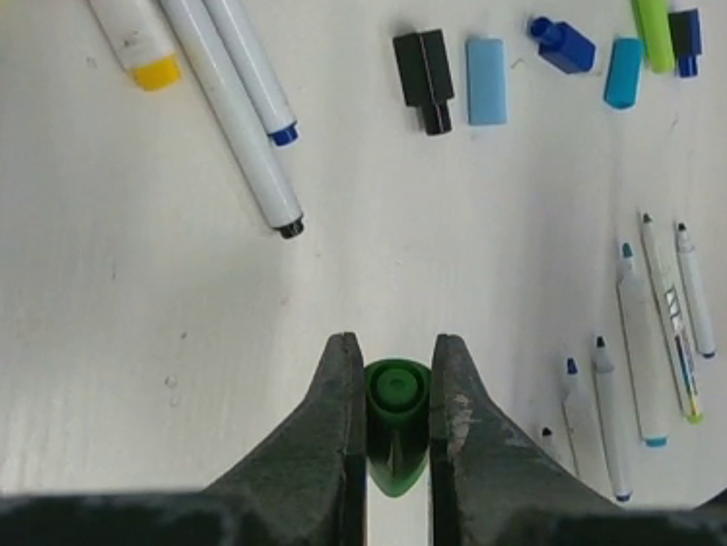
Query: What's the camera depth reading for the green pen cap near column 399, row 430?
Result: 12.4 centimeters
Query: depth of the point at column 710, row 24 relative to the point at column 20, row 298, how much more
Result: 22.8 centimeters
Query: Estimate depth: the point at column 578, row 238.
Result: 32.6 centimeters
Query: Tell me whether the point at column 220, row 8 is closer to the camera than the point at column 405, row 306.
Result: yes
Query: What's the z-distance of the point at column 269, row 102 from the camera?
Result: 20.5 centimeters
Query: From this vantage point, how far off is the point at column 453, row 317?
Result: 27.4 centimeters
